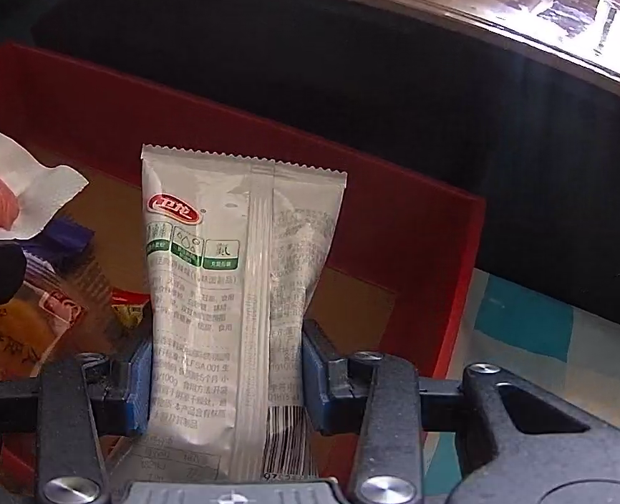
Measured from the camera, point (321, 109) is 0.244 m away.
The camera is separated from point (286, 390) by 0.122 m.
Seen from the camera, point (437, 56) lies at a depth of 0.200 m.
